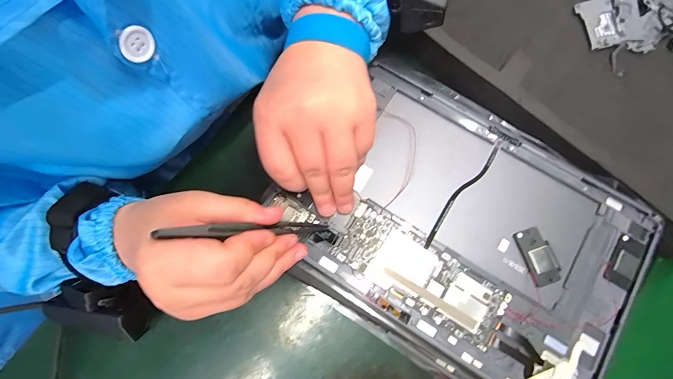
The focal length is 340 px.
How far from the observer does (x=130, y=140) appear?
0.23m

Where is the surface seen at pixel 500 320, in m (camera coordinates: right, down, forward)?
(0.113, 0.090, 0.231)

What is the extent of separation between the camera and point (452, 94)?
0.879ft

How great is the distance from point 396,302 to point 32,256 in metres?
0.25

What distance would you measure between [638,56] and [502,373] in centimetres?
32.0

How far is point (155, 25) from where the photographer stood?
0.19 metres

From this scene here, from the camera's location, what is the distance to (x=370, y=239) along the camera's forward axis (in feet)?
0.81

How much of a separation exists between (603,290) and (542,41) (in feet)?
0.74

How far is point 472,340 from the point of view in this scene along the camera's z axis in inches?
9.01

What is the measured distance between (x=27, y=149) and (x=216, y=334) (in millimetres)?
185

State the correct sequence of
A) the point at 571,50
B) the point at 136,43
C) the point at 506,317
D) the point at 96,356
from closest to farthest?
the point at 136,43, the point at 506,317, the point at 96,356, the point at 571,50

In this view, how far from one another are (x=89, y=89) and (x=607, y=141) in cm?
38.7

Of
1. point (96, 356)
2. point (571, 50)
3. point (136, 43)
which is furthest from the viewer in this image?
point (571, 50)

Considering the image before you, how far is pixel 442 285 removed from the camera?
0.781 feet

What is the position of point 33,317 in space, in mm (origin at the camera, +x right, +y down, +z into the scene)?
(-437, 185, 483)

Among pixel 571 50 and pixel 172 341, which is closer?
pixel 172 341

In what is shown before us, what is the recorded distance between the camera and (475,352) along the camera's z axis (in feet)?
0.75

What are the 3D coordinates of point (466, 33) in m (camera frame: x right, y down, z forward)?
(0.118, -0.141, 0.304)

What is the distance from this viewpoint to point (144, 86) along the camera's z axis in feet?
0.71

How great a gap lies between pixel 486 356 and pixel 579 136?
191 mm

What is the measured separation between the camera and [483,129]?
0.27 metres

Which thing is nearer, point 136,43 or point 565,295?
point 136,43

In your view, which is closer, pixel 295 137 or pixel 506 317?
pixel 295 137
